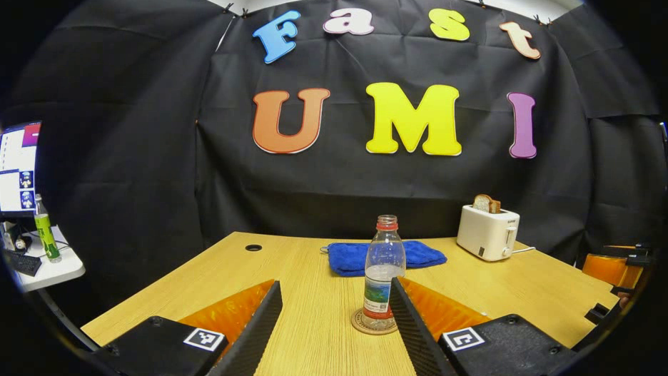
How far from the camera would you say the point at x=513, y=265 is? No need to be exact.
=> Approx. 18 inches
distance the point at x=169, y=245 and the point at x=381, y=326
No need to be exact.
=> Approx. 31 inches
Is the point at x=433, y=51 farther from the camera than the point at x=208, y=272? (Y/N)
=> Y
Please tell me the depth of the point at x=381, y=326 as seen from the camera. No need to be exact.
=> Approx. 11 inches
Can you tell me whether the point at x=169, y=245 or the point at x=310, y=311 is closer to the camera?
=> The point at x=310, y=311
